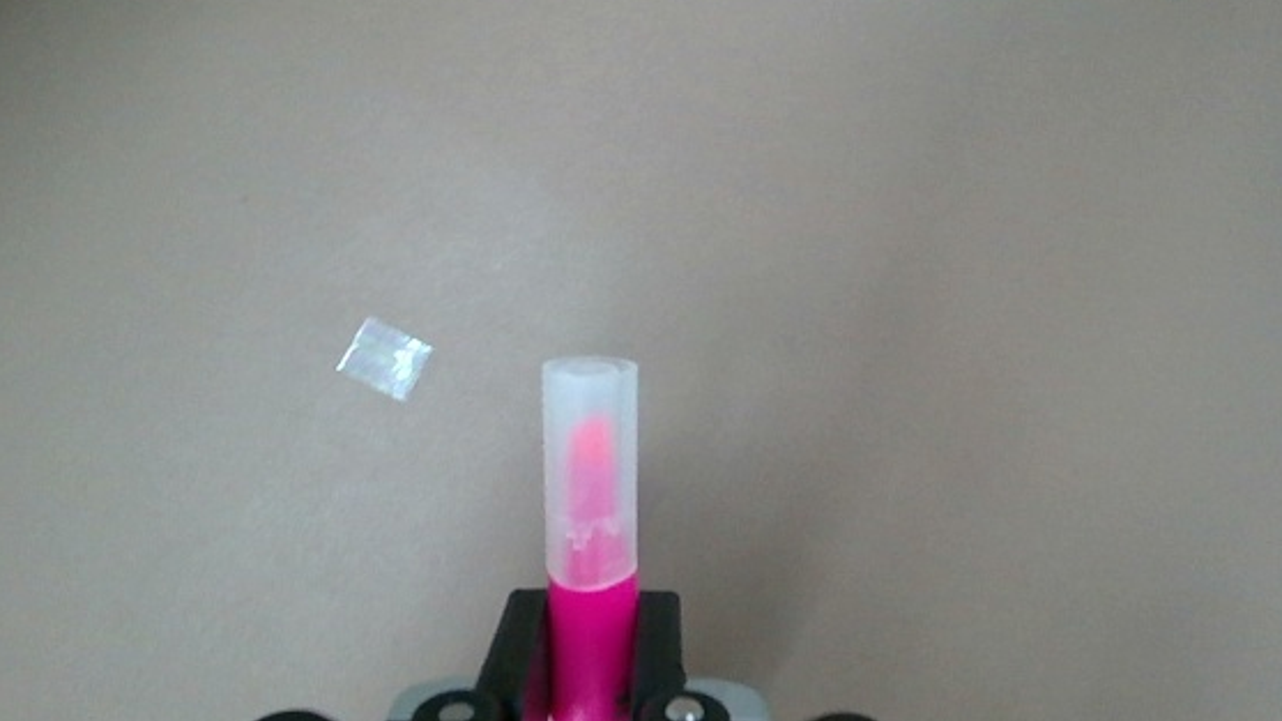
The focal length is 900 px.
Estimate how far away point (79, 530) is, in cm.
33.1
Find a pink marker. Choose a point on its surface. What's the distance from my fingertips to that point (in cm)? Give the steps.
Where the fingertips would meet: at (591, 644), depth ≈ 16.4 cm
Pink marker: at (590, 395), depth ≈ 14.0 cm
Ahead = object depth - fingertip depth = 14.0 - 16.4 = -2.4 cm
Right of the fingertips ≈ 0.1 cm
Down from the fingertips ≈ -4.9 cm
Total distance = sqrt(ahead^2 + right^2 + down^2) = sqrt((-2.4)^2 + 0.1^2 + (-4.9)^2) = 5.5 cm
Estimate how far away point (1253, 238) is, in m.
0.425
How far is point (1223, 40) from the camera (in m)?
0.442
